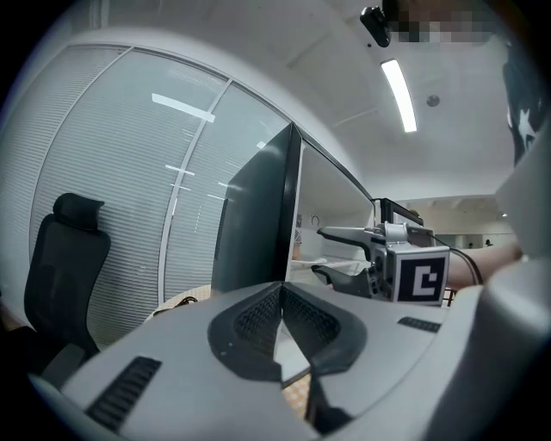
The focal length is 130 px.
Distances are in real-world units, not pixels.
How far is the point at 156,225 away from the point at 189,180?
13.20 inches

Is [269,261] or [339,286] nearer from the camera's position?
[269,261]

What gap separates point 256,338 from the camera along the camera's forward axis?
2.66 inches

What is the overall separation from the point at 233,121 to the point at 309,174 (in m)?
1.036

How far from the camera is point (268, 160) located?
202 mm

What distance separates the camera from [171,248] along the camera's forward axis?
24.85 inches

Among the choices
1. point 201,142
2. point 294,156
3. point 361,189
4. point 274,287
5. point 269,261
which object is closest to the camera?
point 274,287

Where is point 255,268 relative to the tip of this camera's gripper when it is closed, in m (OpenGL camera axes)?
(-0.038, -0.012, -0.057)

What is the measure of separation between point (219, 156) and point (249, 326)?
100.3cm

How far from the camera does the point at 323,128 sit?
1.756 meters

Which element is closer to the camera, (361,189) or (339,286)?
(339,286)

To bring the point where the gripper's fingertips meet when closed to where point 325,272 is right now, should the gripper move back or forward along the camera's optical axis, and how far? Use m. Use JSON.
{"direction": "forward", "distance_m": 0.086}

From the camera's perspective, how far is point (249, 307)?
0.068 metres

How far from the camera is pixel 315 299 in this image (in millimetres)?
76

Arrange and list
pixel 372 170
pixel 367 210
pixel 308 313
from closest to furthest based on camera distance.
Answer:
pixel 308 313 < pixel 367 210 < pixel 372 170

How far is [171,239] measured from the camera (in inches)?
24.99

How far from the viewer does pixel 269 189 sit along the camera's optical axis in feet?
0.589

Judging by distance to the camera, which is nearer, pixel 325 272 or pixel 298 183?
pixel 298 183

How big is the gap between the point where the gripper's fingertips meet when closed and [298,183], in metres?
0.121

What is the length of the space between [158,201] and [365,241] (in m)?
0.925

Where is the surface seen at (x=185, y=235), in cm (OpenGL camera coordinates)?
(-55.7, -9.6, -68.7)

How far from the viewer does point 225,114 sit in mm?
841

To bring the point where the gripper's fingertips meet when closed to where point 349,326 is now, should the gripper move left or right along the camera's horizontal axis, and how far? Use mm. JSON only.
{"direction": "right", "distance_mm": 26}

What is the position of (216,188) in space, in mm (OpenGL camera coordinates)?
(-414, 213, -819)

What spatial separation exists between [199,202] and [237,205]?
2.038 ft

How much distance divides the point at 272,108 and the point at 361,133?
222.3 cm

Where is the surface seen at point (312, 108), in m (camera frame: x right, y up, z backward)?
(0.524, 1.714, -1.602)
